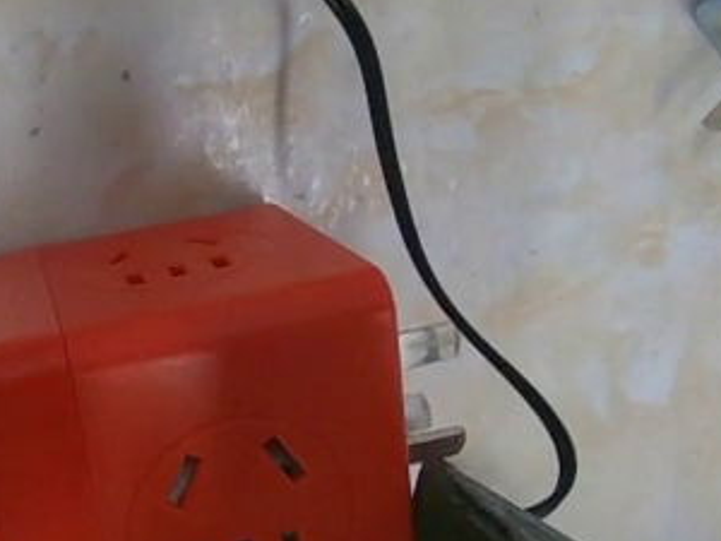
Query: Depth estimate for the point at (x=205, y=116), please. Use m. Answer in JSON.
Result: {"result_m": 0.183}
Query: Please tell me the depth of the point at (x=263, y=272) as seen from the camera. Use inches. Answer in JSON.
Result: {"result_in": 5.6}
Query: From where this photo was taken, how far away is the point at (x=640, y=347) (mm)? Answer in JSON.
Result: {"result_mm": 226}
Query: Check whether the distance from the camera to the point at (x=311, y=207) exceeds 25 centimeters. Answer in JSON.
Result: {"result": false}
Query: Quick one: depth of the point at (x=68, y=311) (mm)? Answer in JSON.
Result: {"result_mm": 136}
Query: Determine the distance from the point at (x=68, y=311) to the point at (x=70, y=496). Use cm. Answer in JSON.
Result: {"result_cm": 2.5}
